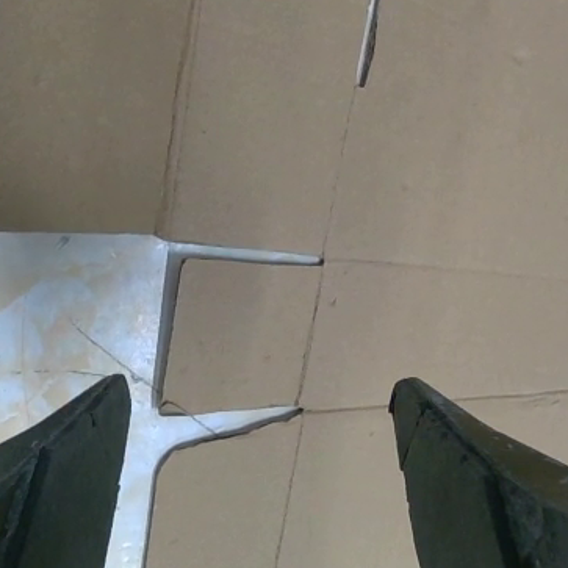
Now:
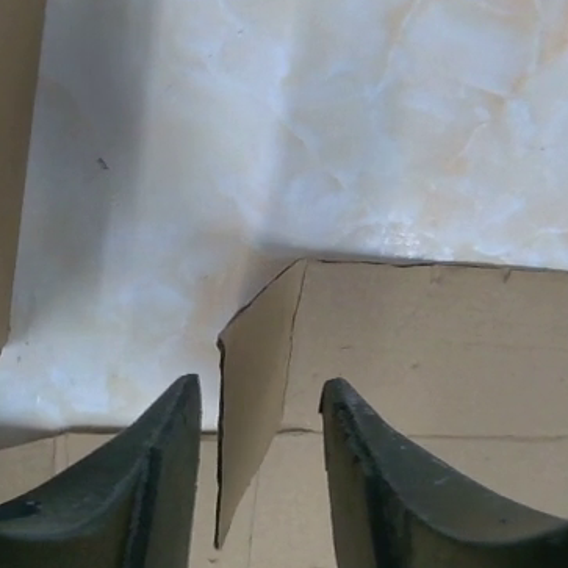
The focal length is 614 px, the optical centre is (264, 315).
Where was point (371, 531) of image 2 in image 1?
on the gripper
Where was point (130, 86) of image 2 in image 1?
out of view
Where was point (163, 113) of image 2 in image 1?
out of view
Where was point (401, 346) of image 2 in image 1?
out of view
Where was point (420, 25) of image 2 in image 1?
out of view
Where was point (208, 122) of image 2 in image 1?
out of view
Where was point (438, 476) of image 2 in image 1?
on the gripper
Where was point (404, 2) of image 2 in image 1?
out of view
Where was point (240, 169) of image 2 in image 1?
out of view
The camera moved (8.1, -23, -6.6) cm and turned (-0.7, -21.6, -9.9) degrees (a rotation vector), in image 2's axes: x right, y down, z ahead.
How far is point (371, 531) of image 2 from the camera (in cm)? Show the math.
Match in image 1: it moves with the camera, so can't triangulate
Estimated depth ≈ 8.3 cm
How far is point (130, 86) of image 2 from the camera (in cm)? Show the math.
Match in image 1: out of view, so can't triangulate
Estimated depth ≈ 15.7 cm
